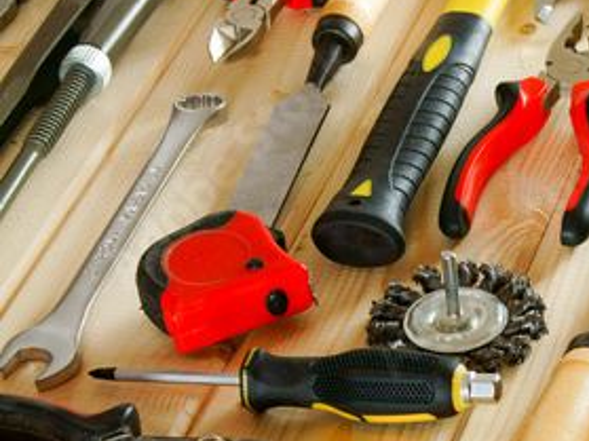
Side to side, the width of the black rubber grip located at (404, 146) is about 3.4 cm.
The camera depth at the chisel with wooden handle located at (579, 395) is 77.7 cm.
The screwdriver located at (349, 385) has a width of 3.0 cm.
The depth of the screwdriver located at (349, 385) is 81.4 cm.
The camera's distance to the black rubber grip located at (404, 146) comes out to 91.4 cm.
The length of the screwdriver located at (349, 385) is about 17.9 cm.
